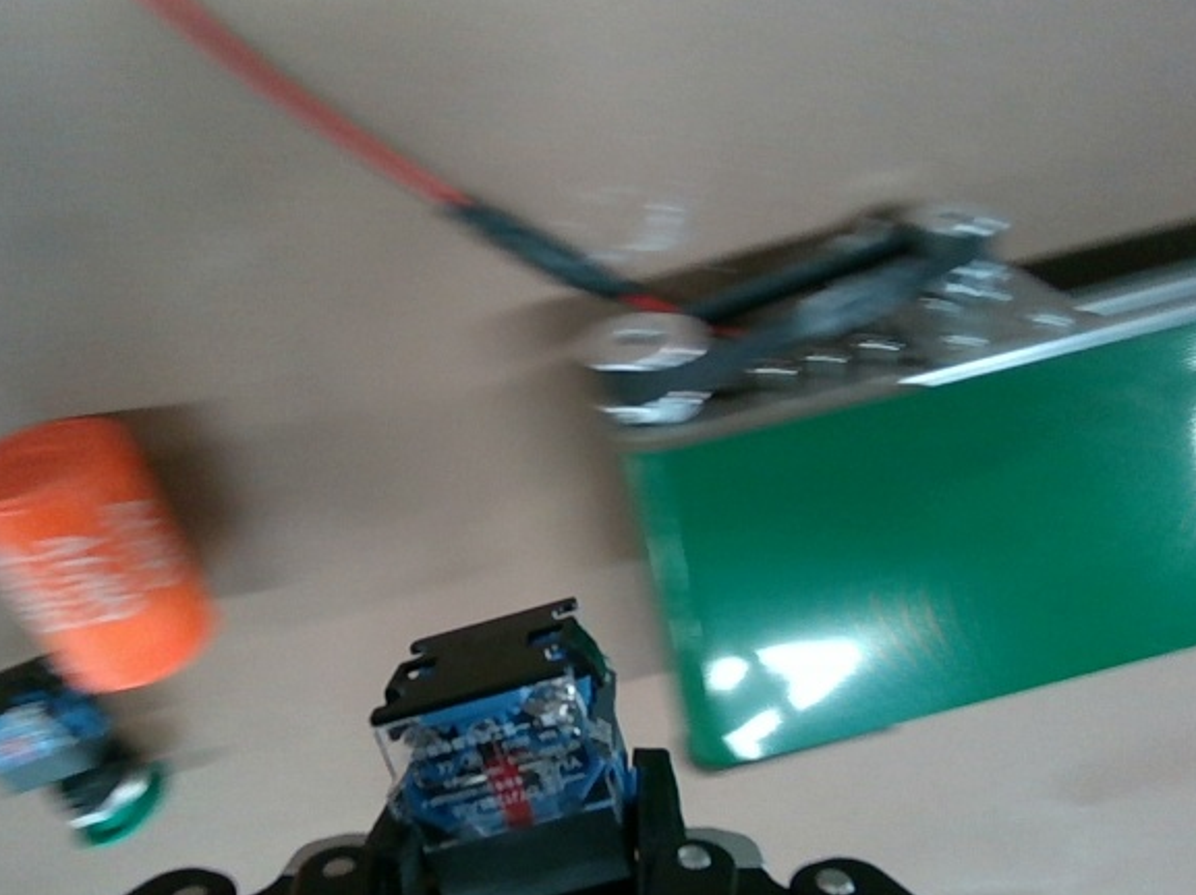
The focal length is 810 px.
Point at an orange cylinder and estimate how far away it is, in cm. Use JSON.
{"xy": [57, 508], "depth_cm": 22.8}
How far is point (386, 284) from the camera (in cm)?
24.5
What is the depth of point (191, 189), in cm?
22.1
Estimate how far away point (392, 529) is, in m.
0.30
